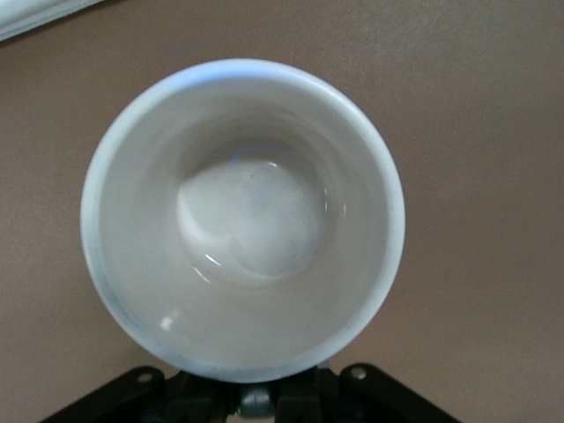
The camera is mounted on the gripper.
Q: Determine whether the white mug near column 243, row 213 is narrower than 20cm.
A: Yep
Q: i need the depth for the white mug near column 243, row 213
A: Roughly 172mm
